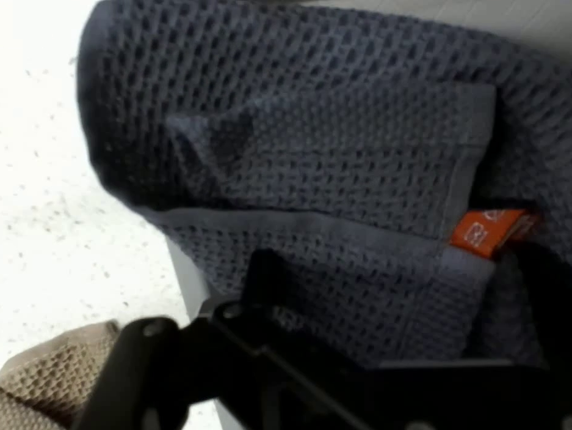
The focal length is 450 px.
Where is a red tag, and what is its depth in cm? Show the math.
Position in the image: (489, 227)
Edges: (495, 210), (495, 254)
Size in pixels = 254 - 210 = 44 px
Physical size ≈ 1.3 cm
Distance from the camera = focal length · physical size / size in pixels = 450 · 1.3 / 44 = 13.3 cm
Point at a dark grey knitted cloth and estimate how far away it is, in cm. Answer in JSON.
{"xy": [296, 126], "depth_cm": 13.0}
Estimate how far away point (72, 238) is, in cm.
20.0
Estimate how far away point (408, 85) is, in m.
0.13
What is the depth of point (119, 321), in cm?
21.6
